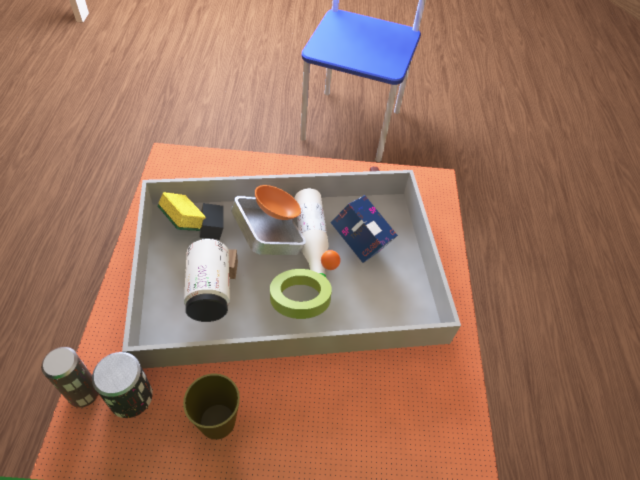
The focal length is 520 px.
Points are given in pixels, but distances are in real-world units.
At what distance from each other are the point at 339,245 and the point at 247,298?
9.28 inches

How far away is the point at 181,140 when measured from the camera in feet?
8.030

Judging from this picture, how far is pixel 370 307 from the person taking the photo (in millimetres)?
1045

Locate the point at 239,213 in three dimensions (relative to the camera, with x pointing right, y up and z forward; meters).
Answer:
(-0.165, 0.054, 1.059)

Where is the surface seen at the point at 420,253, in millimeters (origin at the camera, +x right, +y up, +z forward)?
(220, -30, 1136)

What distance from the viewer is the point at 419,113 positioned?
2.687 metres

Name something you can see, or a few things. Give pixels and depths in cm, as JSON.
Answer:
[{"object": "bowl", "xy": [277, 202], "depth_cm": 113.1}, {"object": "bottle", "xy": [312, 228], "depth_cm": 108.1}, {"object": "jar", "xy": [207, 281], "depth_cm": 90.7}]

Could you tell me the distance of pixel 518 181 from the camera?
2433 mm

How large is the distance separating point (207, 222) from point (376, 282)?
0.375 meters

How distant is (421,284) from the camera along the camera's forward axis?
1.087 m

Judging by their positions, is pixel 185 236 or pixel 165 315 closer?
pixel 165 315

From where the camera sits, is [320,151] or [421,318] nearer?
[421,318]

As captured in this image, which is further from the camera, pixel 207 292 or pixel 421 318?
pixel 421 318

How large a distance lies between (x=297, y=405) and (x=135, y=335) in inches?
12.60

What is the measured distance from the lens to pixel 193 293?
2.945 feet

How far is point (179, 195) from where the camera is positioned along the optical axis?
1115 mm

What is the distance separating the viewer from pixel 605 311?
2.028 meters

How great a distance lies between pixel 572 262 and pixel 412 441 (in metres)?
1.575
